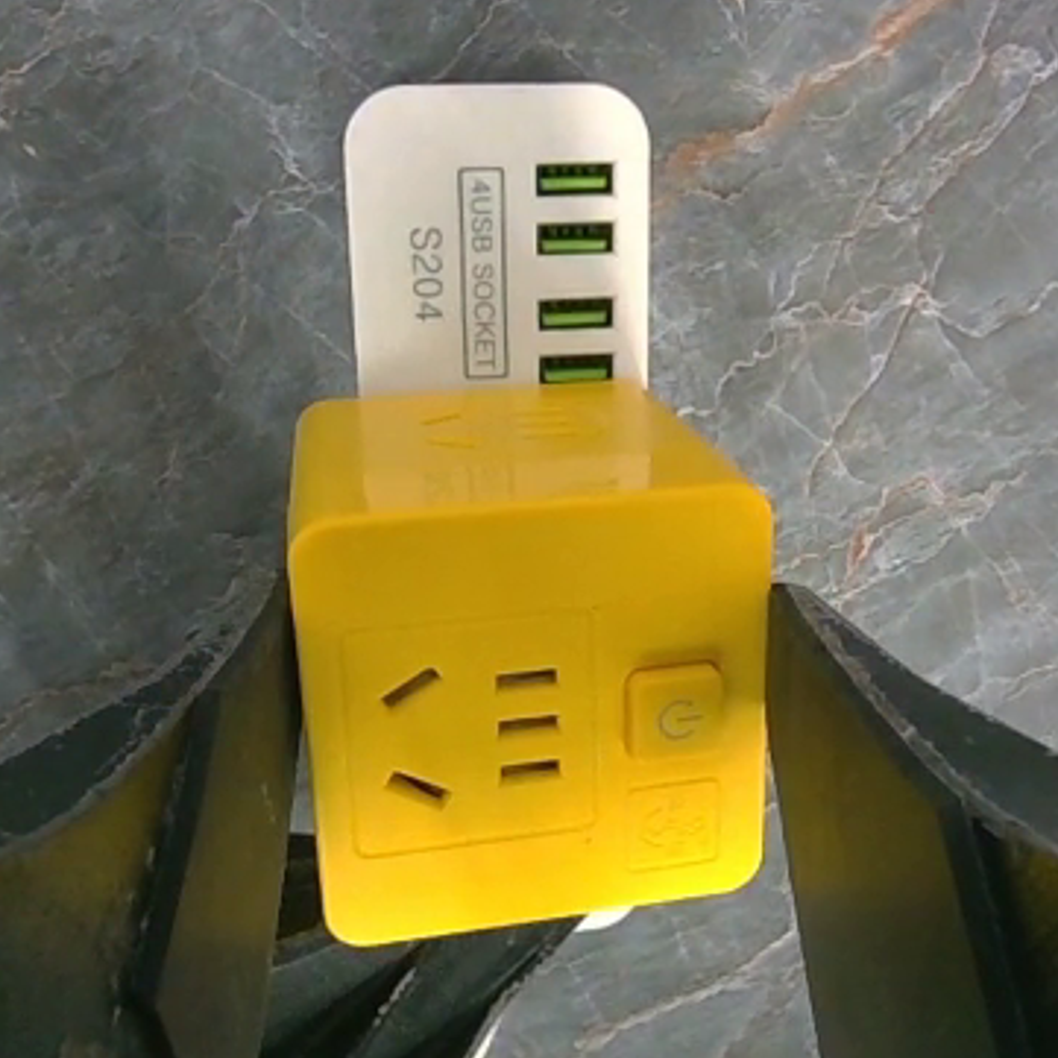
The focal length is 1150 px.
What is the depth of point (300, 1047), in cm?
17.6
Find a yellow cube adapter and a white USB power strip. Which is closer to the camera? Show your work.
Yellow cube adapter: pixel (531, 564), depth ≈ 13.7 cm
White USB power strip: pixel (496, 200), depth ≈ 18.1 cm
Compare the depths: 13.7 < 18.1
Closer: yellow cube adapter
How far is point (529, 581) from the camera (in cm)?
13.7
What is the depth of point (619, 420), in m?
0.169
